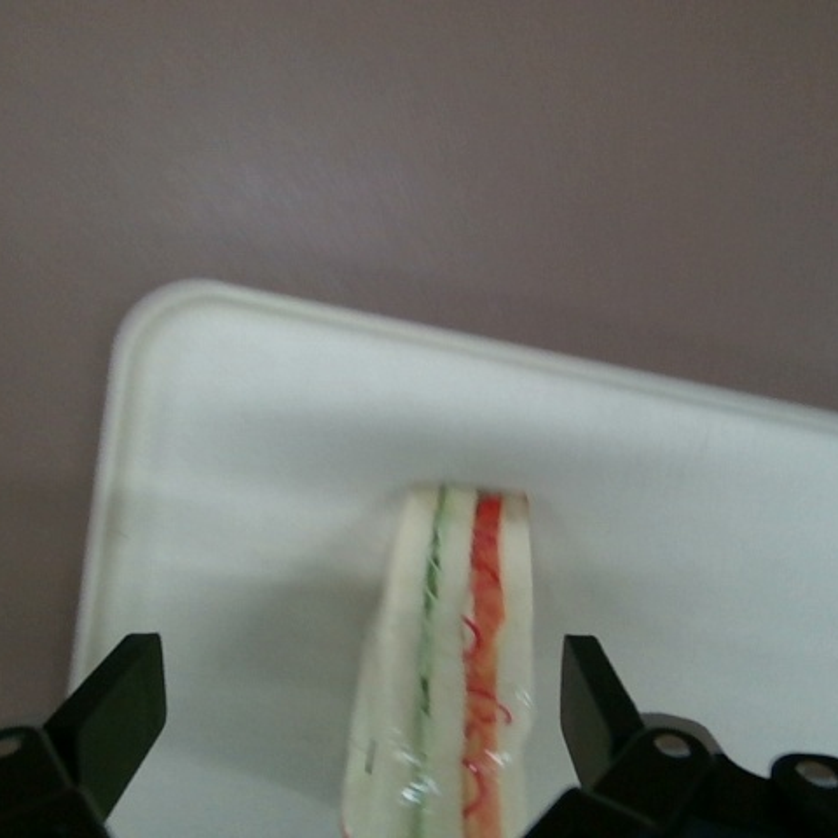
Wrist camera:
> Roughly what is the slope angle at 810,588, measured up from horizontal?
3 deg
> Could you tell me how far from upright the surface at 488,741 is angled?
45 deg
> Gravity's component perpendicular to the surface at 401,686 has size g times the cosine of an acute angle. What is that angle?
52 deg
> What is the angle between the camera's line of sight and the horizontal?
81 deg
